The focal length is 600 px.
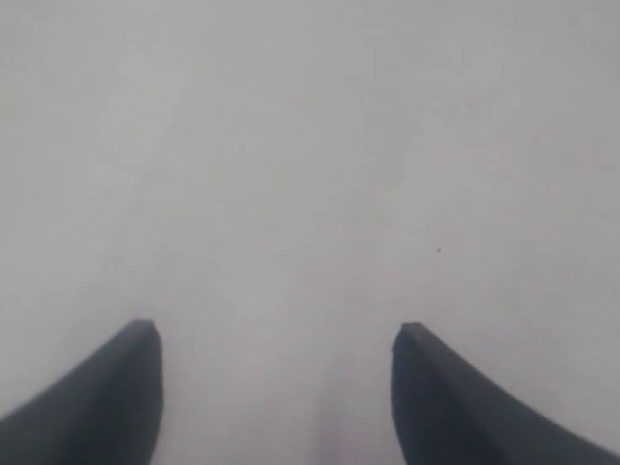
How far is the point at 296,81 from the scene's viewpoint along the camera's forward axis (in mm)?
240

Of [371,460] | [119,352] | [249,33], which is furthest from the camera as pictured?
[249,33]

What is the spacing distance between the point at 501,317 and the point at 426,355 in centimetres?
12.7

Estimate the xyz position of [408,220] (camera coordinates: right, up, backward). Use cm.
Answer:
(3.7, 0.5, -22.9)

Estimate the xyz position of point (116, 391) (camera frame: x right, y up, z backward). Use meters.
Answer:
(-0.029, -0.024, -0.090)

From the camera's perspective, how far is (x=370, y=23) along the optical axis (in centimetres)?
25.5

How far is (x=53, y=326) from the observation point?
197 mm

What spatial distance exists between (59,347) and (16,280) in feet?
0.09

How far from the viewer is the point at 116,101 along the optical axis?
225 millimetres

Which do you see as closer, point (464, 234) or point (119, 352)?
point (119, 352)

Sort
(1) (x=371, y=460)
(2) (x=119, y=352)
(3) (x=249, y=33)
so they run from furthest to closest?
1. (3) (x=249, y=33)
2. (1) (x=371, y=460)
3. (2) (x=119, y=352)

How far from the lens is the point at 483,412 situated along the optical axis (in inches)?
3.31

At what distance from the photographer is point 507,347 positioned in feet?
0.71

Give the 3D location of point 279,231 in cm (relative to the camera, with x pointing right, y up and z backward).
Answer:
(-1.1, 0.0, -22.0)

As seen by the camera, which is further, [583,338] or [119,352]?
[583,338]

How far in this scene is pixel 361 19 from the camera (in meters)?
0.26

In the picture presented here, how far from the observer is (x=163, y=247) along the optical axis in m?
0.21

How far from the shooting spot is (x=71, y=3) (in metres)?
0.24

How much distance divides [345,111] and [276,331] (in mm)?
93

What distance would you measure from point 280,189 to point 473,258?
75mm

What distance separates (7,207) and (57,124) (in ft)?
0.12

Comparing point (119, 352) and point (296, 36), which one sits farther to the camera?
point (296, 36)

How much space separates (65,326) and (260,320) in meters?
0.06
